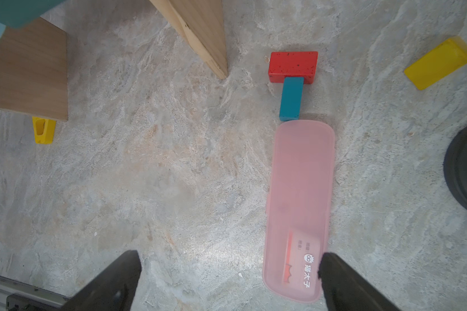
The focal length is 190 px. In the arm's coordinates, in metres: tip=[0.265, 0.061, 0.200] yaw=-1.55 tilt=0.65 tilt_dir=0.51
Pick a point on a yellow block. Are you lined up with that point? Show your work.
Yellow block: at (452, 53)
Where the gripper would land if lowered straight down: (274, 202)
Error right in the image ≈ 0.184 m
Error up in the image ≈ 0.154 m
Image right, in the arm's axes = (cos(yaw), sin(yaw)) = (cos(-1.55), sin(-1.55)) = (0.021, -1.000)
Image up, in the arm's axes = (-sin(yaw), cos(yaw)) = (1.000, 0.021)
Move = error right * image right + error up * image up = 0.184 * (0.021, -1.000) + 0.154 * (1.000, 0.021) = (0.158, -0.181) m
Goal = tip + move = (0.265, 0.061) + (0.158, -0.181) = (0.423, -0.120) m
Length of the move = sqrt(0.158^2 + (-0.181)^2) = 0.240 m
Lined up (within 0.02 m)? 0.240 >= 0.02, so no
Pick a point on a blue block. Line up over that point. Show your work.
Blue block: at (292, 90)
Where the gripper would land if lowered straight down: (274, 202)
Error right in the image ≈ 0.028 m
Error up in the image ≈ 0.139 m
Image right, in the arm's axes = (cos(yaw), sin(yaw)) = (cos(-1.55), sin(-1.55)) = (0.021, -1.000)
Image up, in the arm's axes = (-sin(yaw), cos(yaw)) = (1.000, 0.021)
Move = error right * image right + error up * image up = 0.028 * (0.021, -1.000) + 0.139 * (1.000, 0.021) = (0.140, -0.025) m
Goal = tip + move = (0.265, 0.061) + (0.140, -0.025) = (0.405, 0.036) m
Length of the move = sqrt(0.140^2 + (-0.025)^2) = 0.142 m
Already lined up (within 0.02 m)? 0.142 >= 0.02, so no
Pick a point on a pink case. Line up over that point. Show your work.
Pink case: at (303, 153)
Where the gripper would land if lowered straight down: (274, 202)
Error right in the image ≈ 0.039 m
Error up in the image ≈ 0.062 m
Image right, in the arm's axes = (cos(yaw), sin(yaw)) = (cos(-1.55), sin(-1.55)) = (0.021, -1.000)
Image up, in the arm's axes = (-sin(yaw), cos(yaw)) = (1.000, 0.021)
Move = error right * image right + error up * image up = 0.039 * (0.021, -1.000) + 0.062 * (1.000, 0.021) = (0.063, -0.038) m
Goal = tip + move = (0.265, 0.061) + (0.063, -0.038) = (0.328, 0.023) m
Length of the move = sqrt(0.063^2 + (-0.038)^2) = 0.074 m
Already lined up (within 0.02 m)? 0.074 >= 0.02, so no
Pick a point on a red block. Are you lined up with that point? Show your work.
Red block: at (288, 64)
Where the gripper would land if lowered straight down: (274, 202)
Error right in the image ≈ 0.025 m
Error up in the image ≈ 0.170 m
Image right, in the arm's axes = (cos(yaw), sin(yaw)) = (cos(-1.55), sin(-1.55)) = (0.021, -1.000)
Image up, in the arm's axes = (-sin(yaw), cos(yaw)) = (1.000, 0.021)
Move = error right * image right + error up * image up = 0.025 * (0.021, -1.000) + 0.170 * (1.000, 0.021) = (0.171, -0.021) m
Goal = tip + move = (0.265, 0.061) + (0.171, -0.021) = (0.436, 0.040) m
Length of the move = sqrt(0.171^2 + (-0.021)^2) = 0.172 m
Lined up (within 0.02 m)? 0.172 >= 0.02, so no
